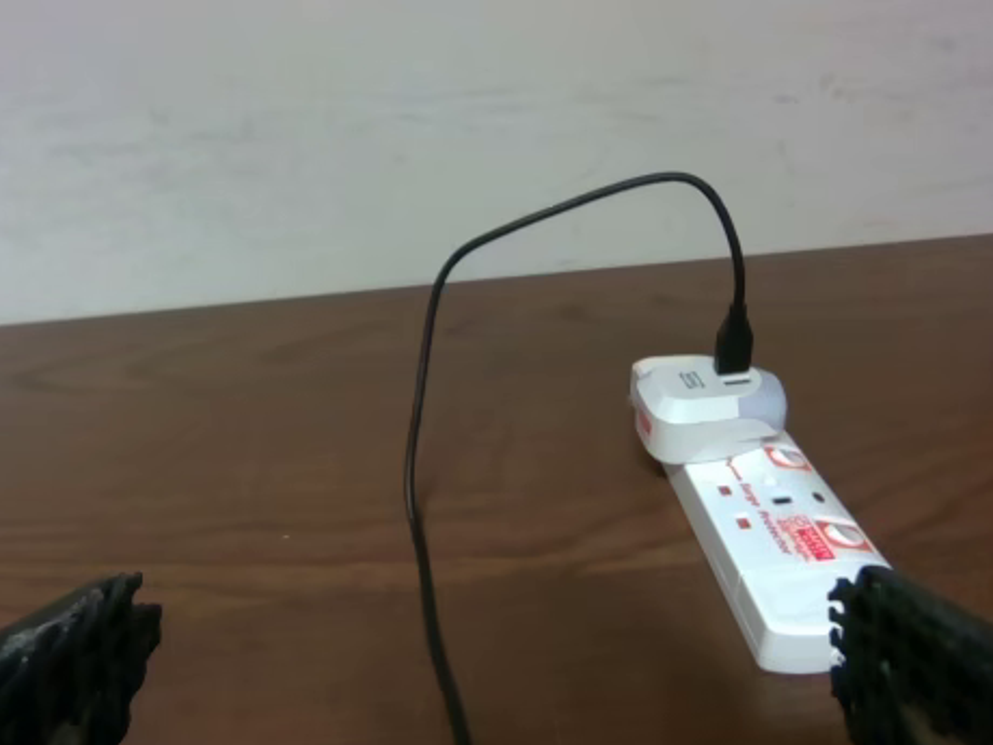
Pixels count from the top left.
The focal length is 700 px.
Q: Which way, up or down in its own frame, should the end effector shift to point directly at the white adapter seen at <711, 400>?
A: Down.
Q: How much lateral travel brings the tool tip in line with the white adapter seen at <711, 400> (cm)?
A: 10.9 cm right.
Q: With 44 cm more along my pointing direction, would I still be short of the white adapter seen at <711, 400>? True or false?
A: False.
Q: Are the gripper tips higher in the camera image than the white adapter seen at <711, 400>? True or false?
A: False.
